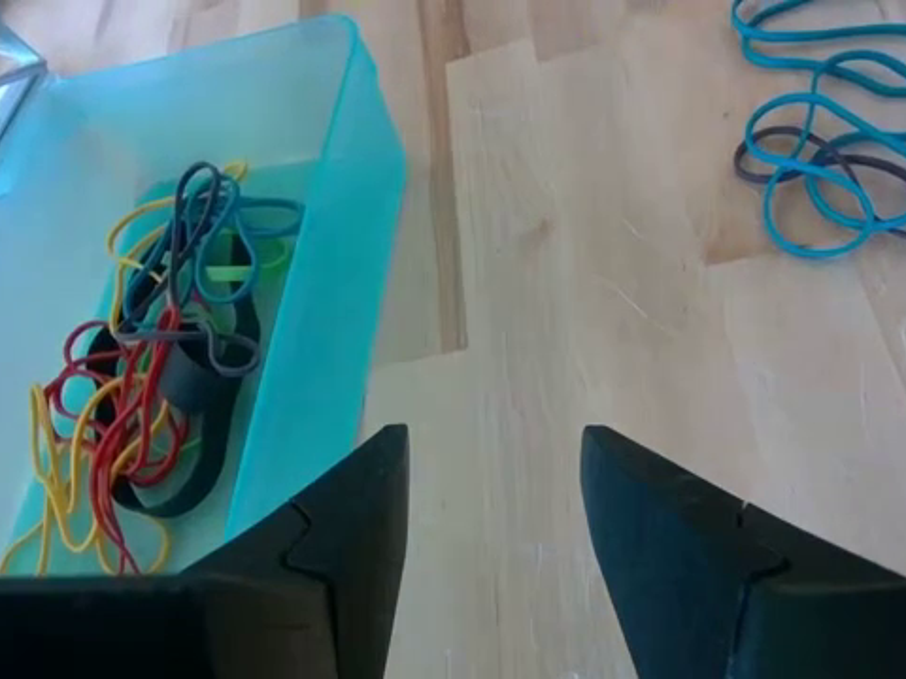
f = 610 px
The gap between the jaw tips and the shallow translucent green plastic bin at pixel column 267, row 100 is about 22.6 centimeters.
